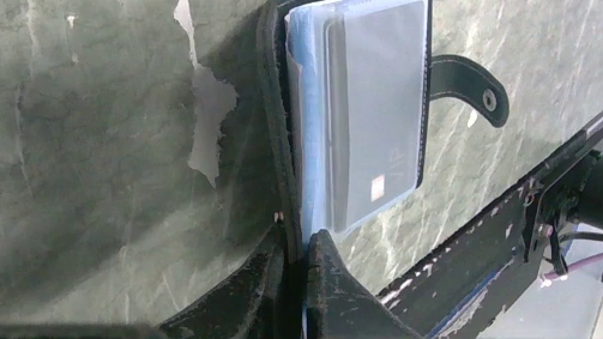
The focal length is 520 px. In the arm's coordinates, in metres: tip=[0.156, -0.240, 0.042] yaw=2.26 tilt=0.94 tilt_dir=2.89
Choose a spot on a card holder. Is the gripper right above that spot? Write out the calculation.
Card holder: pixel (457, 77)
Spot straight below the gripper: (220, 197)
Gap right in the image ≈ 0.115 m
Gap up in the image ≈ 0.027 m
Image right, in the arm's axes = (cos(yaw), sin(yaw)) = (cos(2.26), sin(2.26)) = (-0.636, 0.772)
Image up, in the arm's axes = (-sin(yaw), cos(yaw)) = (-0.772, -0.636)
Move = gap right * image right + gap up * image up = 0.115 * (-0.636, 0.772) + 0.027 * (-0.772, -0.636) = (-0.094, 0.072) m
Target = tip + move = (0.156, -0.240) + (-0.094, 0.072) = (0.062, -0.168) m
Length of the move = sqrt((-0.094)^2 + 0.072^2) = 0.118 m
Lined up (within 0.02 m)? 0.118 >= 0.02, so no
